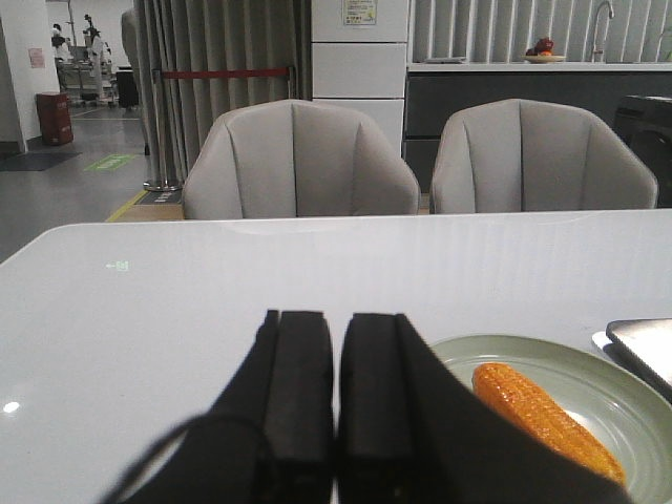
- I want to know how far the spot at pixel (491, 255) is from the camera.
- approximately 0.725 m
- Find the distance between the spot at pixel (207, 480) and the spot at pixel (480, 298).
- approximately 0.566 m
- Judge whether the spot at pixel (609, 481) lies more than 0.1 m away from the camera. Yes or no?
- no
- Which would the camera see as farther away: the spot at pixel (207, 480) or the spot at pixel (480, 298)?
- the spot at pixel (480, 298)
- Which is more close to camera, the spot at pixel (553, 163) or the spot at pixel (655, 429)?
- the spot at pixel (655, 429)
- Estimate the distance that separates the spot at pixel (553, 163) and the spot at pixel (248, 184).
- approximately 0.697 m
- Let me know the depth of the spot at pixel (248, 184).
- approximately 1.116 m
